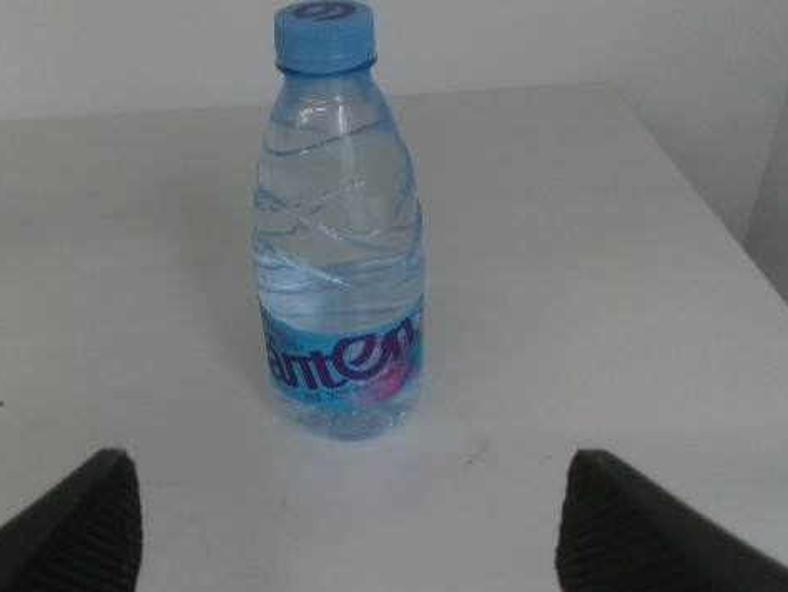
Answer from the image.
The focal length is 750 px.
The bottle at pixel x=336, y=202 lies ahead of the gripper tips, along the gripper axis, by 15 cm.
